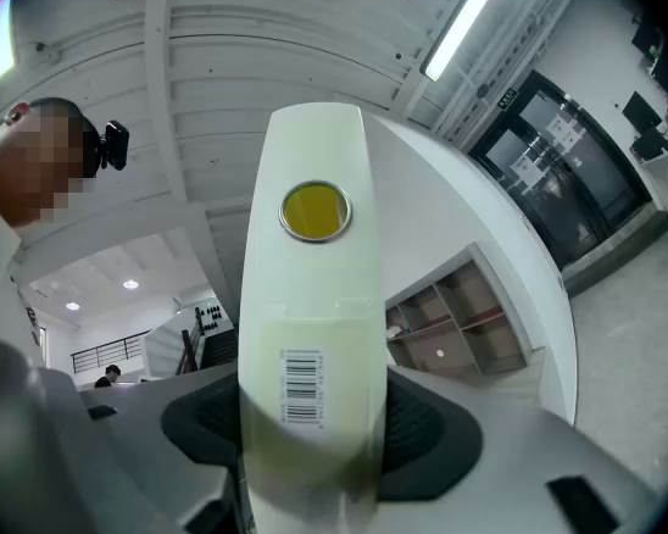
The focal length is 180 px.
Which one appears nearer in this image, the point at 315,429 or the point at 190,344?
the point at 315,429

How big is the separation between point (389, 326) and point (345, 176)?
1493 millimetres

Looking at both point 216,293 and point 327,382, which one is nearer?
point 327,382

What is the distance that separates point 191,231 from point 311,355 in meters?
2.125

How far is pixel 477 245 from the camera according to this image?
765 mm

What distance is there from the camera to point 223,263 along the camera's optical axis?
8.686 feet

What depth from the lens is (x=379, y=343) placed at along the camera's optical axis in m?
0.073

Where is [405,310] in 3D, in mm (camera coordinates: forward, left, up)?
(1170, -477, -285)

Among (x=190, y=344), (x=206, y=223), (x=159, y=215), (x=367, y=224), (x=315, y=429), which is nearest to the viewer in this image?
(x=315, y=429)

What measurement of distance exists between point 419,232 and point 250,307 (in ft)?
3.783

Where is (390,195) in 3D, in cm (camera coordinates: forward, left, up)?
(116.2, -37.7, 47.2)

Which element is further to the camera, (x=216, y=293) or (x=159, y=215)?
(x=216, y=293)

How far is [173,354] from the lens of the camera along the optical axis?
10.208 ft

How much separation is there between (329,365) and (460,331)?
1049mm

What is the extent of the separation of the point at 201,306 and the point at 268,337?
30.964 ft

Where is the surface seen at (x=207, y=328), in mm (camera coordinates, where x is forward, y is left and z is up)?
(6798, 5540, -2696)

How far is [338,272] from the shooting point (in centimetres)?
8.0

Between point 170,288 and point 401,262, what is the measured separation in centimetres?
912.4

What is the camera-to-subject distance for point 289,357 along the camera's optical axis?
0.223ft

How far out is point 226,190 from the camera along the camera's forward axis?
1.554 meters

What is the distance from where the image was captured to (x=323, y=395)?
64 millimetres

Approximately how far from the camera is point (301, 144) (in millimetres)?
98

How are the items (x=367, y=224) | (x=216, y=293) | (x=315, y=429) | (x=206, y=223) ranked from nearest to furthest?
(x=315, y=429)
(x=367, y=224)
(x=206, y=223)
(x=216, y=293)
